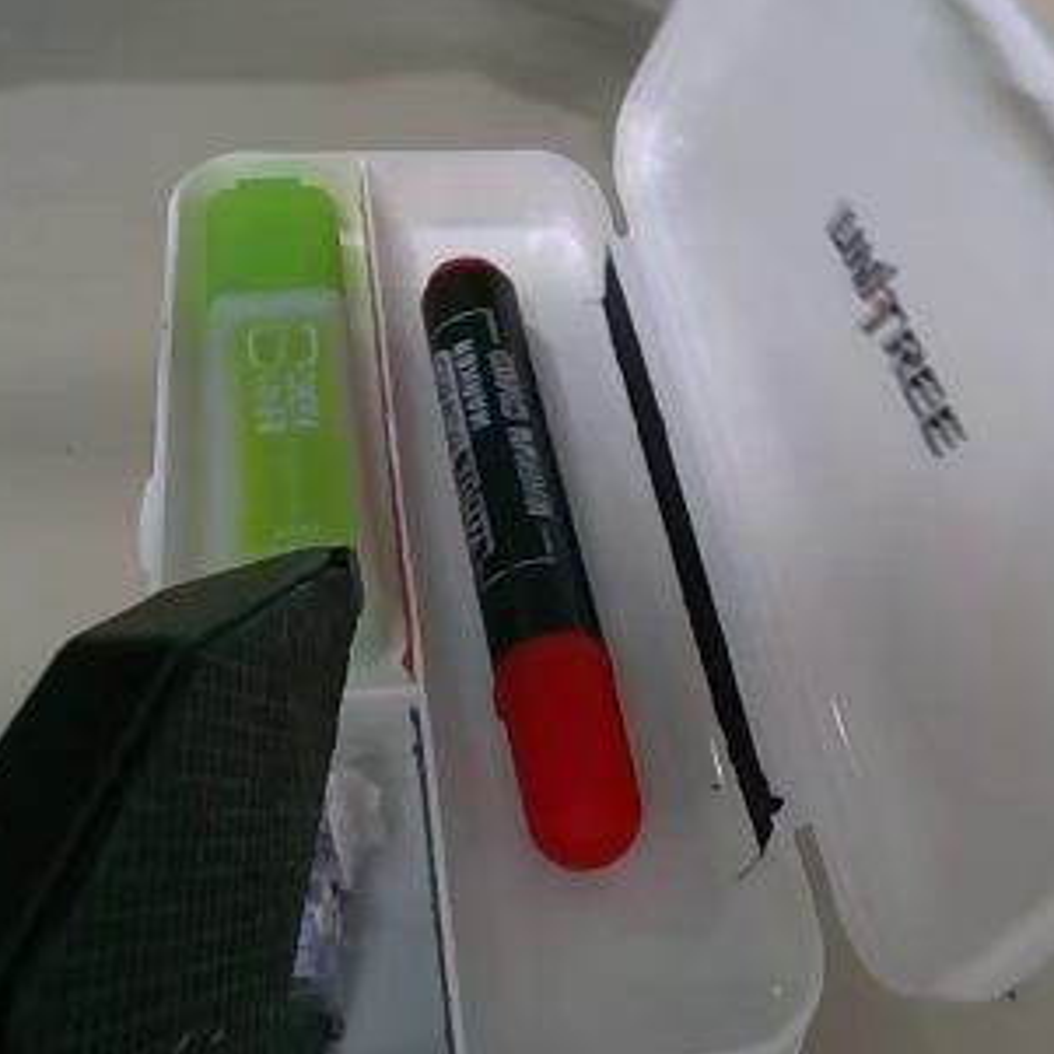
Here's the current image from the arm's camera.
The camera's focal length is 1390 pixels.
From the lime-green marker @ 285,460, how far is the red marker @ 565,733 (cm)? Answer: 6.7 cm
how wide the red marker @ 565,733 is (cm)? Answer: 1.7 cm
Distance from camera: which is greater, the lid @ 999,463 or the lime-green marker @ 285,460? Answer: The lime-green marker
